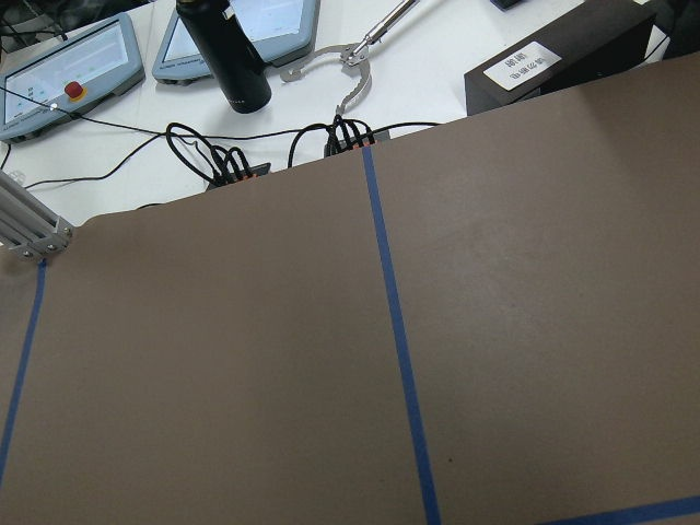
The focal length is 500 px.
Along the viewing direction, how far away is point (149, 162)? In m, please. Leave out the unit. 0.812
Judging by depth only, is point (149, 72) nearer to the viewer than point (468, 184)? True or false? false
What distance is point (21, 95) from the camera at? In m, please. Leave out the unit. 0.966
